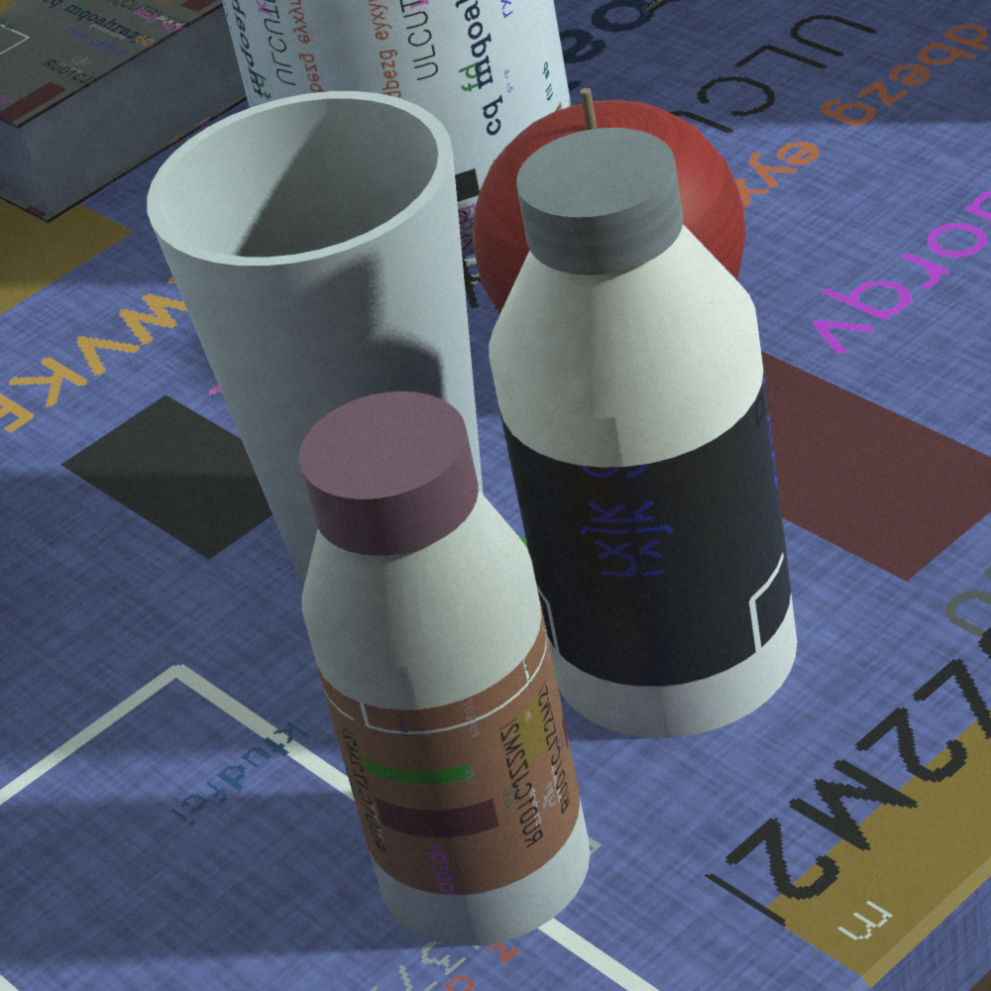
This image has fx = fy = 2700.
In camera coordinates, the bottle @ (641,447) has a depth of 51.4 centimeters.
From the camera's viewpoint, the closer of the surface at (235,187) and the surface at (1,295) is the surface at (235,187).
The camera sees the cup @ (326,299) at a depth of 54.6 centimeters.
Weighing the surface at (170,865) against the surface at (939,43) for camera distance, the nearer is the surface at (170,865).
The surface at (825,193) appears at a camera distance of 70.7 centimeters.
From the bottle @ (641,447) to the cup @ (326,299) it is 7.6 centimeters.
